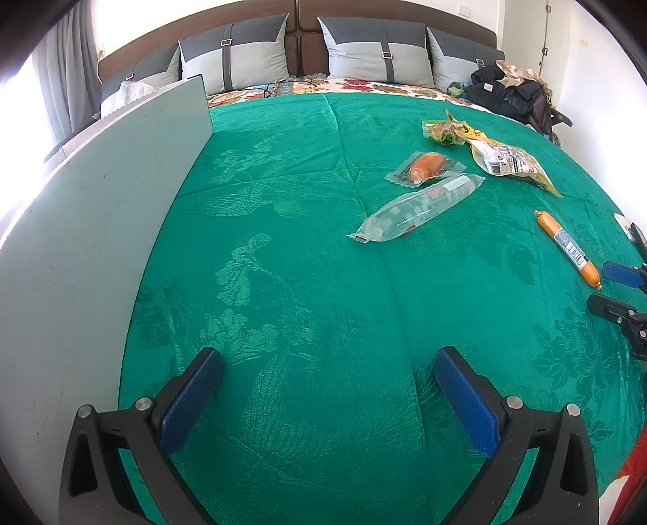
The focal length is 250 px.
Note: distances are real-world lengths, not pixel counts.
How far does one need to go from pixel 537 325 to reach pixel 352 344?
12.3 centimetres

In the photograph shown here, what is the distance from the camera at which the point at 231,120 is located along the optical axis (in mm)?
331

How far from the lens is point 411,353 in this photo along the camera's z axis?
0.370 feet

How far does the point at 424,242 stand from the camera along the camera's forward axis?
15.6 centimetres

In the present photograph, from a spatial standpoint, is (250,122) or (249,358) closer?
(249,358)

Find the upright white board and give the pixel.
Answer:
[93,225]

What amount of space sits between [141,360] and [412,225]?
187mm

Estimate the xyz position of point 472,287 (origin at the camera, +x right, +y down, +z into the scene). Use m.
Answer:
(0.089, 0.006, 0.134)

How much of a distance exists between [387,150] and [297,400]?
25.1cm

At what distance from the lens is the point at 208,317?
0.411 feet

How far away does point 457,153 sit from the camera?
0.824 ft

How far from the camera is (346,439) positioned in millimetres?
90

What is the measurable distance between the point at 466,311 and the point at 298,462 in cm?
11.6

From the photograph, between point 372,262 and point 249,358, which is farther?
point 372,262

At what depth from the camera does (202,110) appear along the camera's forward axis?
24.7 cm

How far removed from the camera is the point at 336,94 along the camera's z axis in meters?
0.416

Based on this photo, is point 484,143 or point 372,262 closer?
point 372,262

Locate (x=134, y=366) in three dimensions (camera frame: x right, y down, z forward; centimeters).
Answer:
(-11.1, 5.1, 10.5)
